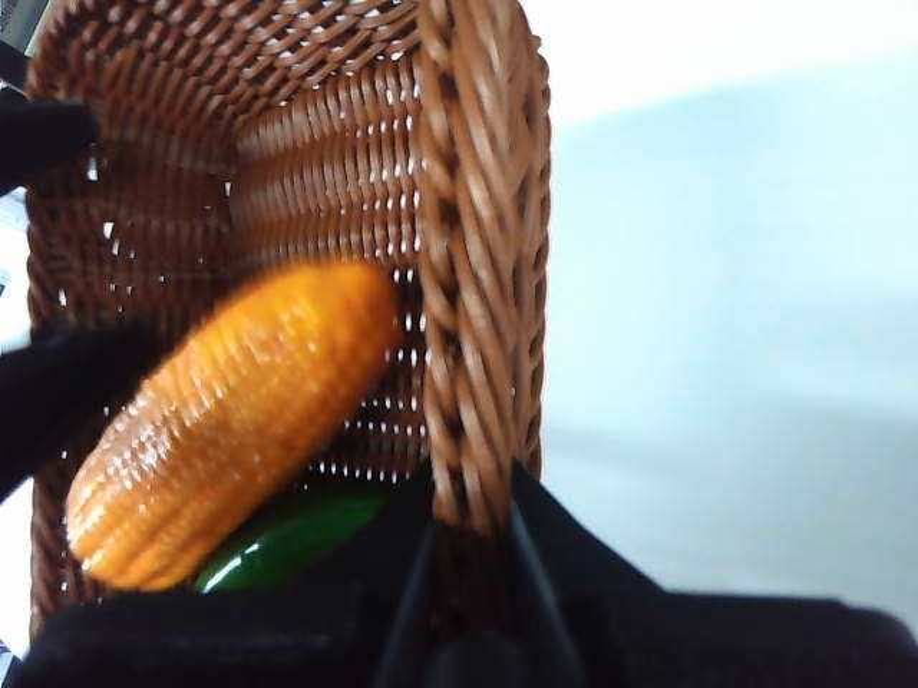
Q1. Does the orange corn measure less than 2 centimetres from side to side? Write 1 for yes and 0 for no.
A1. 0

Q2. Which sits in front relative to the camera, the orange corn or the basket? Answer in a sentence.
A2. Measured from the camera, the closer of the orange corn and the basket is the orange corn.

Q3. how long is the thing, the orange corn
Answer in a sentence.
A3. Taking its longest dimension, the orange corn measures about 11.0 centimetres.

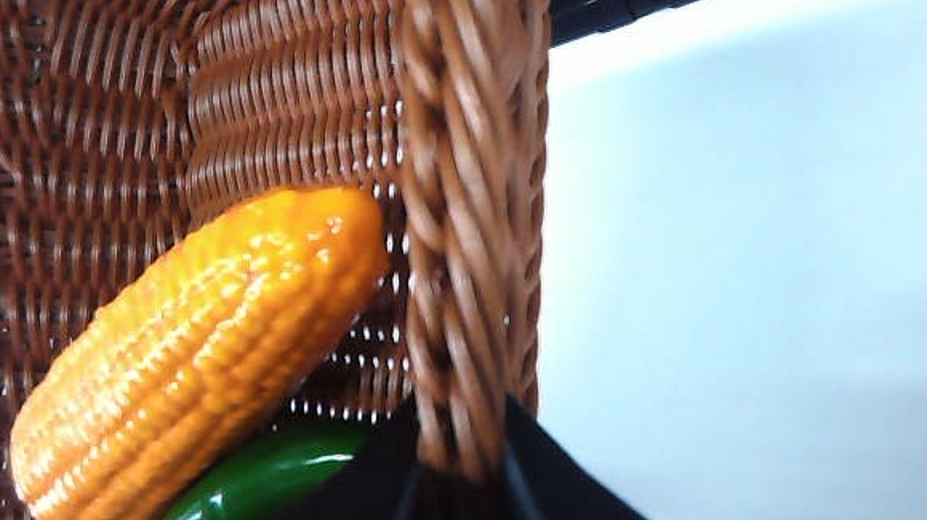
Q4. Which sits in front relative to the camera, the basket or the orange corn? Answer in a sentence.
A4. Measured from the camera, the closer of the basket and the orange corn is the orange corn.

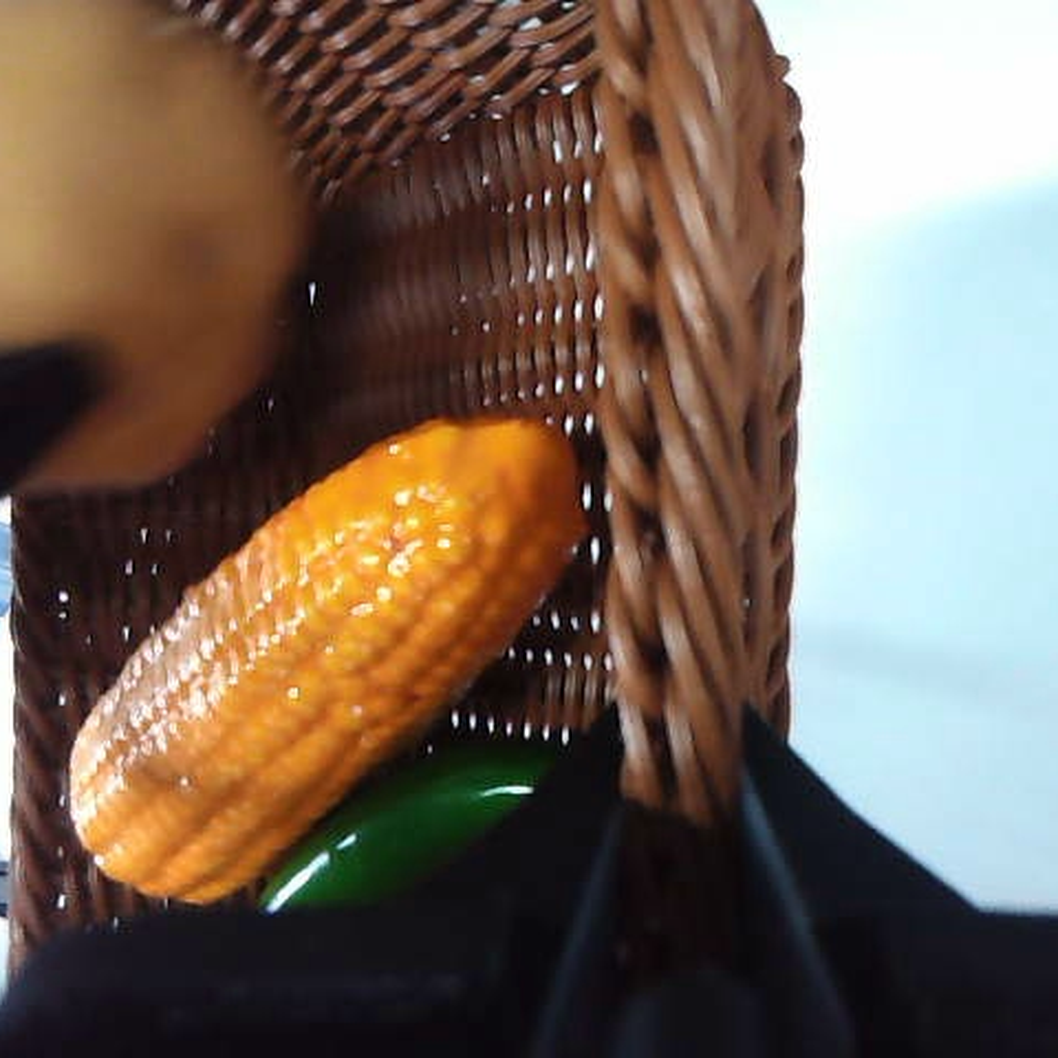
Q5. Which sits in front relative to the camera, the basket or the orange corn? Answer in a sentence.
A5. Measured from the camera, the closer of the basket and the orange corn is the orange corn.

